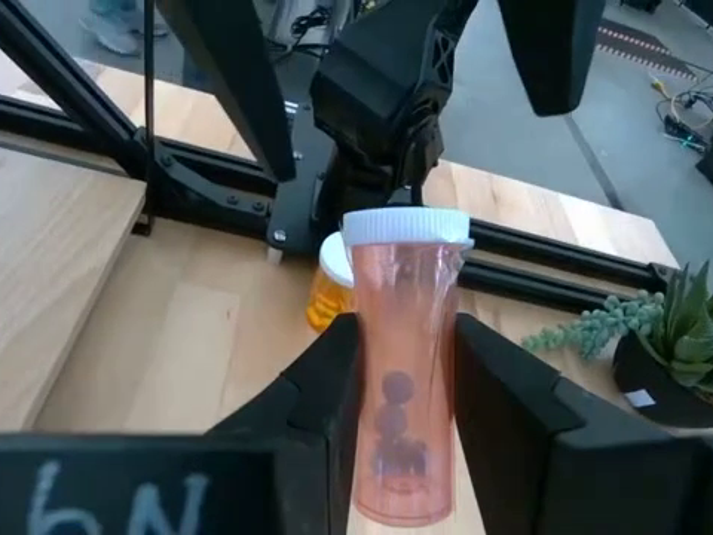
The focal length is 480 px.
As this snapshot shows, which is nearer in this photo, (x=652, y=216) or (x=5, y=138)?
(x=5, y=138)

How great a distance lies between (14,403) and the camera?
0.714 feet

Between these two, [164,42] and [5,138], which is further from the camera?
[164,42]

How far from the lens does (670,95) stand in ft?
11.345

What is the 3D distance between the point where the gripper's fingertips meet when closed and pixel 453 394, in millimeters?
16

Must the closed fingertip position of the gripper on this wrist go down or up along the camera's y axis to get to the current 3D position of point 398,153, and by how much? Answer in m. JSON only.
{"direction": "up", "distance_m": 0.091}

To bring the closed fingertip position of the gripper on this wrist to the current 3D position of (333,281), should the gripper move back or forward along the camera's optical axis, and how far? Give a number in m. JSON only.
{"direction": "forward", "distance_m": 0.203}

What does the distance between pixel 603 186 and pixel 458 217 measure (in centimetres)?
258.9

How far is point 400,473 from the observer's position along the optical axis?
9.3cm

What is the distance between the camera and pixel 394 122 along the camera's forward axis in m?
0.288

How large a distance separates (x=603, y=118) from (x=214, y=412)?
10.748 feet

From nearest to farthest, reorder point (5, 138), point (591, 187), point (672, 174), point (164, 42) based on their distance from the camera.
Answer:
1. point (5, 138)
2. point (164, 42)
3. point (591, 187)
4. point (672, 174)

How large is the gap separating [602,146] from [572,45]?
296.1 cm

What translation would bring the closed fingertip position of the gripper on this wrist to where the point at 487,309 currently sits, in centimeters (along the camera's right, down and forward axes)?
(10.1, 1.8, 30.1)

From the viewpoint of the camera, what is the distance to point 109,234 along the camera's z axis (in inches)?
11.69

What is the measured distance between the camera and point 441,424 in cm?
9.6

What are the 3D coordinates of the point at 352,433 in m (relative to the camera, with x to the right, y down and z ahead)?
(-0.001, 0.031, 0.089)

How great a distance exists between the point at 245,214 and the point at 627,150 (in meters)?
2.934

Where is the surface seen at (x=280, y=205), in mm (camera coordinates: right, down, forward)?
(-61, -50, 387)

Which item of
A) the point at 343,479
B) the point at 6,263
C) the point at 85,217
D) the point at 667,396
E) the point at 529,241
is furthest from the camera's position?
the point at 529,241

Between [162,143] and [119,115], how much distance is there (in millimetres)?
63

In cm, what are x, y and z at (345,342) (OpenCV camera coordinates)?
(-0.2, 1.4, 9.3)

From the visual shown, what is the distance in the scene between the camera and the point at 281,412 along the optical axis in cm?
6.6

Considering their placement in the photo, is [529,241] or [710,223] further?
[710,223]

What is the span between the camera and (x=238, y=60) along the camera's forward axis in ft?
0.257

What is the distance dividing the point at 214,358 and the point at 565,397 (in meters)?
0.271

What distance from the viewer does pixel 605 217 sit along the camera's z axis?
1.860 ft
